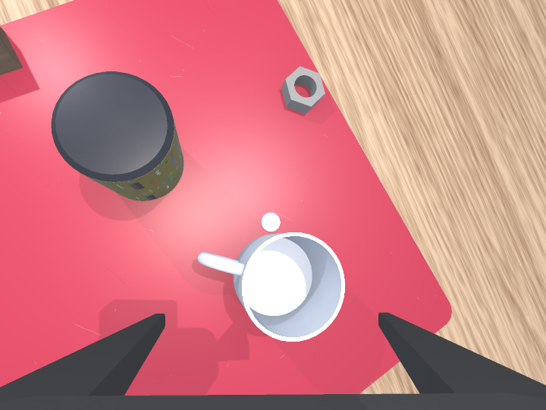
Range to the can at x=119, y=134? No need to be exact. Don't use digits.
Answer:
twenty-one centimetres
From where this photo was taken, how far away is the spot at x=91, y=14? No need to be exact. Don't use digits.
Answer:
thirty-two centimetres
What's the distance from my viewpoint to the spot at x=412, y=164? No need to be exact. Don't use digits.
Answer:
thirty-seven centimetres
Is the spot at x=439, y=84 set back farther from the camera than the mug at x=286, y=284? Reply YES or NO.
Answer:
YES
